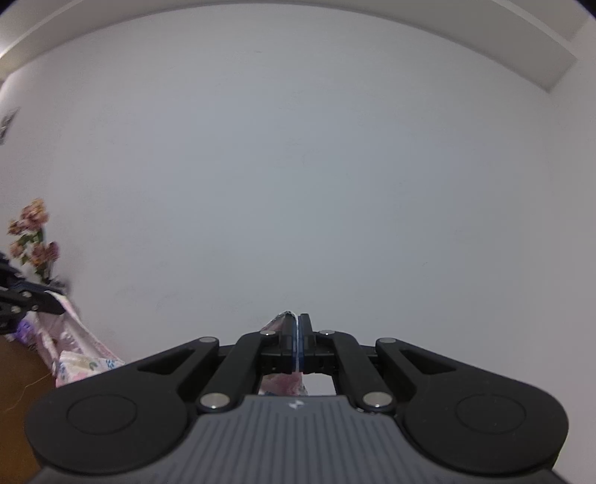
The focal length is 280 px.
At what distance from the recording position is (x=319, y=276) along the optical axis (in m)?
0.78

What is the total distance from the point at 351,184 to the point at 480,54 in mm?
794

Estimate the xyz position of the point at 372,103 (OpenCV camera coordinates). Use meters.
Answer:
(0.226, -0.471, 0.754)

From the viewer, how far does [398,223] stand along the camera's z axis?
752 mm

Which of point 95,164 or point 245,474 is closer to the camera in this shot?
point 245,474

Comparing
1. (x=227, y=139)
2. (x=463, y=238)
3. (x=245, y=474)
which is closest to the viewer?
(x=245, y=474)

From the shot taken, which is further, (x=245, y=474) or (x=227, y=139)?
(x=227, y=139)

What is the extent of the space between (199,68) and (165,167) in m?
0.40

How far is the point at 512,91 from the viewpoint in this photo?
2.208 feet

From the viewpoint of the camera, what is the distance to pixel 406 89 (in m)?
0.73

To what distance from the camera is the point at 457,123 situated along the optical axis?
716mm

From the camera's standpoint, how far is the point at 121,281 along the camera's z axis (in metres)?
0.83

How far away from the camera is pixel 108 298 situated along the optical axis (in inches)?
32.45

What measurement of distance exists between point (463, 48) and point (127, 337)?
162.9cm

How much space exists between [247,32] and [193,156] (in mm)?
532

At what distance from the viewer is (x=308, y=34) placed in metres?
0.76

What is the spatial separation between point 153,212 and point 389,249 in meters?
0.77

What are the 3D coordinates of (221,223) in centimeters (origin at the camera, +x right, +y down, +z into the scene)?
(-24.0, -9.2, 81.6)

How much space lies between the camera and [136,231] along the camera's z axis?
0.85 metres

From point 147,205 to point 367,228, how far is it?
73.4cm

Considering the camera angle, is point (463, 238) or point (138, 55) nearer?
point (463, 238)

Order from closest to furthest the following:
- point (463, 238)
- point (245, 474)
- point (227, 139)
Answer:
point (245, 474), point (463, 238), point (227, 139)

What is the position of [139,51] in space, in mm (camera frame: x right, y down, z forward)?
(-715, -897, 819)
